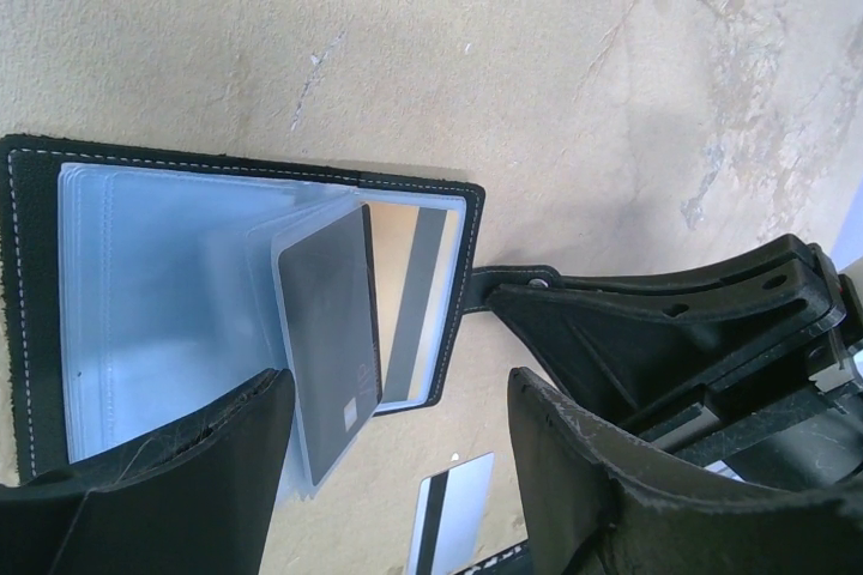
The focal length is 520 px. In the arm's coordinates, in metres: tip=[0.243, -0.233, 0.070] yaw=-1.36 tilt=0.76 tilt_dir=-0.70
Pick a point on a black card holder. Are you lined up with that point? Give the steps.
Black card holder: at (31, 156)
Where the gripper would land if lowered straight down: (343, 336)
Error right in the picture ≈ -0.071 m
Error up in the picture ≈ 0.062 m
Picture right, in the arm's axes = (cos(yaw), sin(yaw)) = (cos(-1.36), sin(-1.36)) = (0.209, -0.978)
Picture up, in the arm's axes = (-sin(yaw), cos(yaw)) = (0.978, 0.209)
Move = error right × picture right + error up × picture up = -0.071 × (0.209, -0.978) + 0.062 × (0.978, 0.209) = (0.046, 0.082) m
New position = tip + move = (0.243, -0.233) + (0.046, 0.082) = (0.289, -0.151) m
Distance to move = √(0.046² + 0.082²) = 0.094 m
Lined up (within 0.02 m)? 0.094 ≥ 0.02, so no
